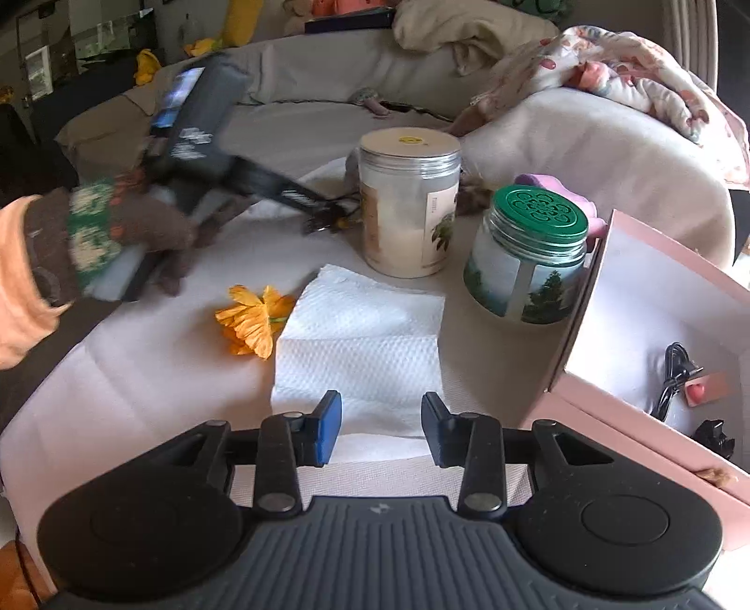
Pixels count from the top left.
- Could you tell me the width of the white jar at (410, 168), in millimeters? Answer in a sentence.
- The real-world width of the white jar at (410, 168) is close to 67 mm.
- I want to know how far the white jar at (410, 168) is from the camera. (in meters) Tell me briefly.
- The white jar at (410, 168) sits 0.210 m from the camera.
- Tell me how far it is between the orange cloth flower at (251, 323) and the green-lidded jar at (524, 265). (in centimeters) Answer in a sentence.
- Taking depth into account, the orange cloth flower at (251, 323) and the green-lidded jar at (524, 265) are 16.8 cm apart.
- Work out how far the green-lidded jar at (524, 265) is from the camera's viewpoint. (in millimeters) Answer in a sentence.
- Seen from the camera, the green-lidded jar at (524, 265) lies at a depth of 192 mm.
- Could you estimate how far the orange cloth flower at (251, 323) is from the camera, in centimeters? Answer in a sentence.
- The orange cloth flower at (251, 323) sits 20.5 cm from the camera.
